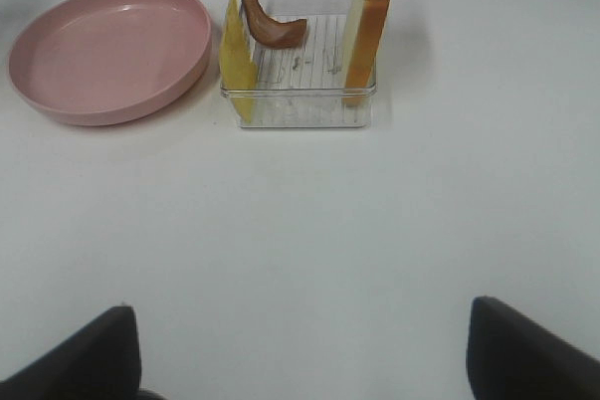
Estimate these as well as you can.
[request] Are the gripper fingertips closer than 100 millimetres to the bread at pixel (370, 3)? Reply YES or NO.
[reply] NO
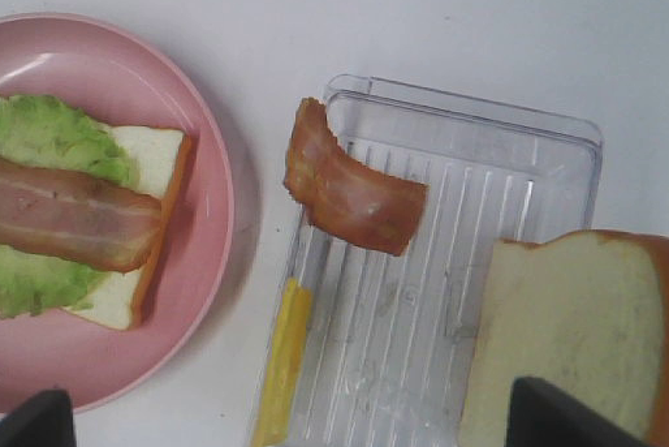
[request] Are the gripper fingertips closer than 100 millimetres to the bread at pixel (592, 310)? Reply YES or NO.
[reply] NO
